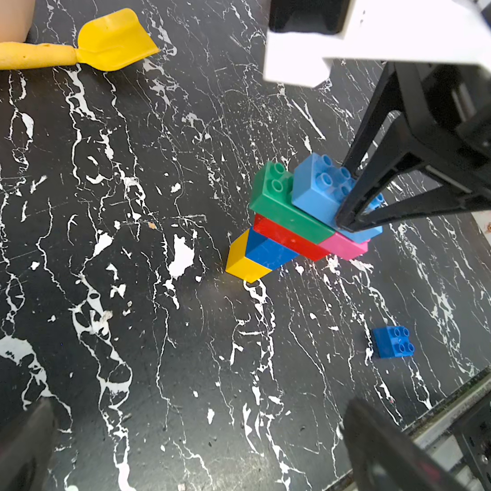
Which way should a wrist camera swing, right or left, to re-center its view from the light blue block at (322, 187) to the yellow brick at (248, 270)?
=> left
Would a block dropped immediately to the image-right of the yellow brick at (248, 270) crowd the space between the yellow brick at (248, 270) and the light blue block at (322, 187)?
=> yes
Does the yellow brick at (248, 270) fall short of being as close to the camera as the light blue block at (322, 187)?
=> yes
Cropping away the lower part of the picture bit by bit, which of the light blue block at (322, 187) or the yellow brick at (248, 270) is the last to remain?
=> the light blue block
